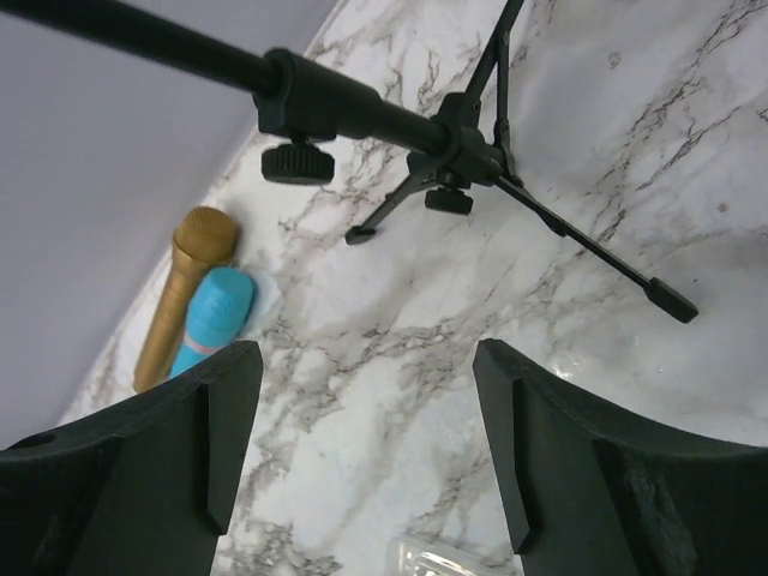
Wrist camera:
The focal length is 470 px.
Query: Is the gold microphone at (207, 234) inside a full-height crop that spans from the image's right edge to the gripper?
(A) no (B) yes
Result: A
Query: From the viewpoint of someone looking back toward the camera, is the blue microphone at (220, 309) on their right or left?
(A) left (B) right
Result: B
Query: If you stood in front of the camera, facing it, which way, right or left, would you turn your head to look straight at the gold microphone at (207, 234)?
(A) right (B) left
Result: A
